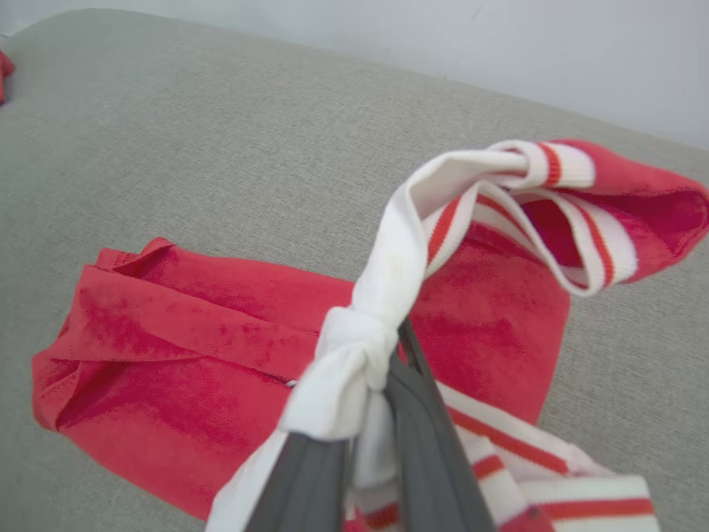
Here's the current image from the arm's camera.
Let me know whether the spot at pixel (569, 338) is farther from the camera than 400mm.
Answer: no
Need depth of the spot at pixel (281, 85) from the camera.
Answer: about 353mm
Tell me the distance between the spot at pixel (569, 338) and the spot at pixel (281, 85).
Answer: about 324mm
